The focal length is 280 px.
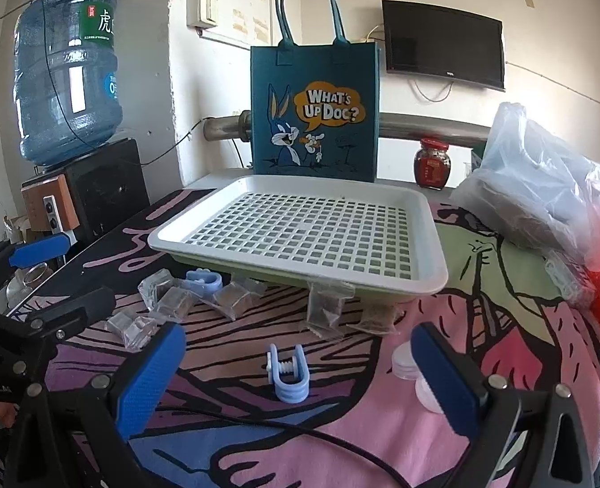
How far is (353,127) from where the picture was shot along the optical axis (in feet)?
1.576

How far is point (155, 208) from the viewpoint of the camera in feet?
1.479

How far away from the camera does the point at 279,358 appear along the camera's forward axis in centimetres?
18.8

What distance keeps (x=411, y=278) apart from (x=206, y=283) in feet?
0.650

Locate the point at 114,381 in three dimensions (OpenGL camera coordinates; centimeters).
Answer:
(-5.7, -4.3, -6.2)

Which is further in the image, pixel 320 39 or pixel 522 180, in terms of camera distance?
pixel 320 39

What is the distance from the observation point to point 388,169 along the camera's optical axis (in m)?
1.557

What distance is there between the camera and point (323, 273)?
21.6cm

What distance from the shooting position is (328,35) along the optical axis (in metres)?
1.259

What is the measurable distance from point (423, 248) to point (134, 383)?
10.75 inches

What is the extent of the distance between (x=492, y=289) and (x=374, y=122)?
1.160 ft

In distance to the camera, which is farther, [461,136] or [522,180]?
[461,136]

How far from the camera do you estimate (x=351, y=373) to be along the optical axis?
174mm

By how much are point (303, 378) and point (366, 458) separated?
6.4 centimetres

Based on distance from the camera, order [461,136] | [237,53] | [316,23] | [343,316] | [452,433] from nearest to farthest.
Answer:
[452,433]
[343,316]
[461,136]
[237,53]
[316,23]

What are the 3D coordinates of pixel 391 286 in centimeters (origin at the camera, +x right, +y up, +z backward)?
(7.0, -3.3, -20.2)

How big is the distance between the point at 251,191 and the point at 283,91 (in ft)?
0.721

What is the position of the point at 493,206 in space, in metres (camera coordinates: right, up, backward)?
(0.288, 0.055, -0.332)

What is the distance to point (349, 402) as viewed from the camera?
15.3 centimetres

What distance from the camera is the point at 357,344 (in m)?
0.197

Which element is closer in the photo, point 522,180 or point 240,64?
point 522,180

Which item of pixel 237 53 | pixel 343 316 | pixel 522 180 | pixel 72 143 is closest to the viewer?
pixel 343 316

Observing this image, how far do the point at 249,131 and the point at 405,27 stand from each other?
123.7 cm
